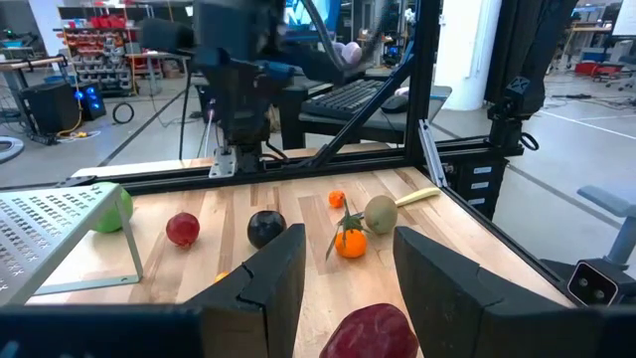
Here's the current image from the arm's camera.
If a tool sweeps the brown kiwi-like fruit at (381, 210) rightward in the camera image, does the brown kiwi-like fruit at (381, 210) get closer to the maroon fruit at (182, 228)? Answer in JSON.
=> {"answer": "no"}
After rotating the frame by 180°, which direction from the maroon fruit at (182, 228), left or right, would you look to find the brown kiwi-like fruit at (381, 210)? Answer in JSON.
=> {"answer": "left"}
